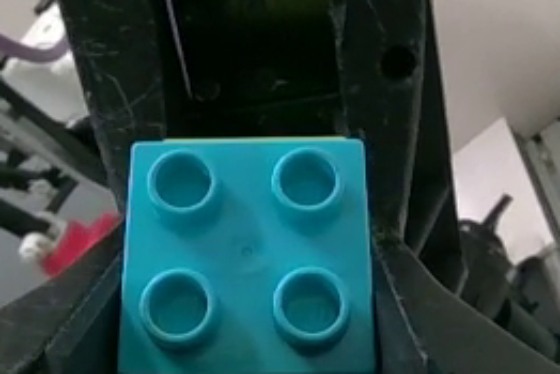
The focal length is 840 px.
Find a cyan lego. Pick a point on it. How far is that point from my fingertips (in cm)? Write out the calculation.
Where the fingertips would meet: at (257, 230), depth ≈ 14.9 cm
Cyan lego: at (251, 319), depth ≈ 10.6 cm
Forward = object depth - fingertip depth = 10.6 - 14.9 = -4.3 cm
Right of the fingertips ≈ 0.1 cm
Down from the fingertips ≈ 0.6 cm
Total distance = sqrt(forward^2 + right^2 + down^2) = sqrt((-4.3)^2 + 0.1^2 + 0.6^2) = 4.3 cm
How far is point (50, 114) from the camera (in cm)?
54.8
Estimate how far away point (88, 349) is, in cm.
9.5
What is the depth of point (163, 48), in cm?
19.0
